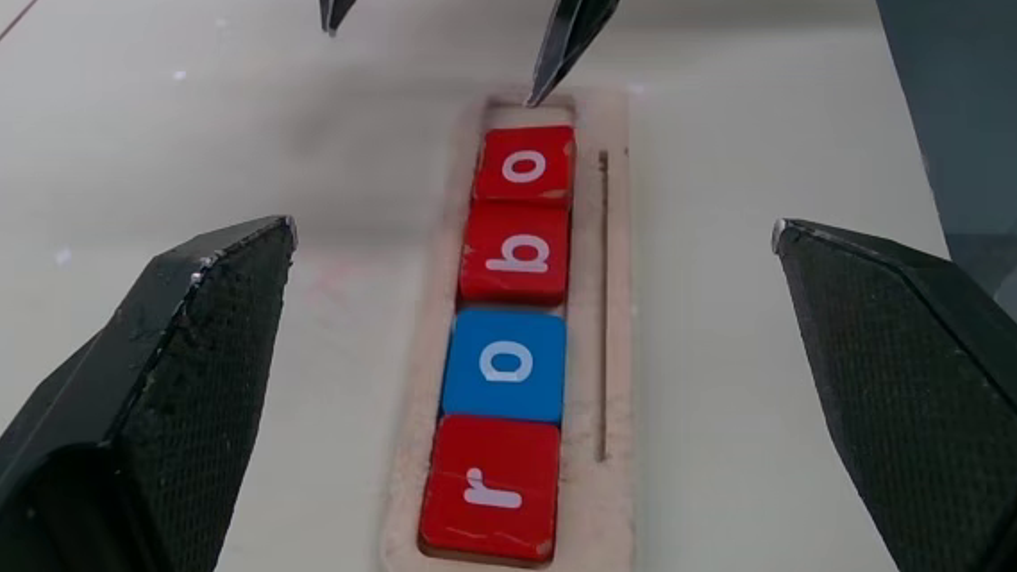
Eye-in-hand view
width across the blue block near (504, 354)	1.2 in
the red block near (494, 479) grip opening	1.2 in
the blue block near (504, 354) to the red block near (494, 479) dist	1.3 in
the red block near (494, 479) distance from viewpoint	6.7 in
